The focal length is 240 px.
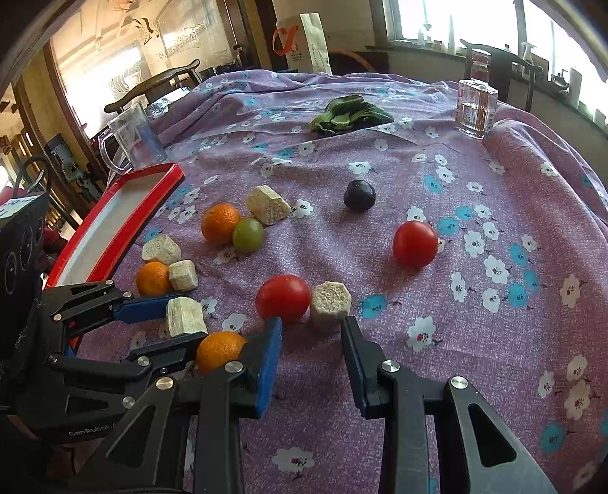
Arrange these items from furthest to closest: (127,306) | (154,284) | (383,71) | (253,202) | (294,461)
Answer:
(383,71) > (253,202) > (154,284) > (127,306) > (294,461)

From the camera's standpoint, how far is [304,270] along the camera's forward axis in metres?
0.167

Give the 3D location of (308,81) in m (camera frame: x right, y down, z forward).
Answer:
(0.011, -0.503, 0.583)

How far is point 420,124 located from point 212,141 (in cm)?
36.2

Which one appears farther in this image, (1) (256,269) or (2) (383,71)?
(2) (383,71)

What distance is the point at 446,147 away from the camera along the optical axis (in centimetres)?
24.0

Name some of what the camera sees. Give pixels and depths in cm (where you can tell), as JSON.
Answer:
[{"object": "clear jug", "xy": [132, 136]}, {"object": "red tomato", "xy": [282, 297], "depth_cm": 12.8}]

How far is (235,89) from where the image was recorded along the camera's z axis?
18.31 inches

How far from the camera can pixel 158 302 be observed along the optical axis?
0.144 m

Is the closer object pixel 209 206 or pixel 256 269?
pixel 256 269

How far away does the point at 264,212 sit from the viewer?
0.193m

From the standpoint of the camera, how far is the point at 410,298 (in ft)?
0.448

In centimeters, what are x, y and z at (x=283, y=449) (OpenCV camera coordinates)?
(-1.2, 11.0, 9.3)

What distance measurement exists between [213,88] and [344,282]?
56.4 cm

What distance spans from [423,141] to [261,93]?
448 mm

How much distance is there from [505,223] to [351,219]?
0.151 metres

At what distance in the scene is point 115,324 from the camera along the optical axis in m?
0.167

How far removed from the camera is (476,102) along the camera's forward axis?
22.7 cm
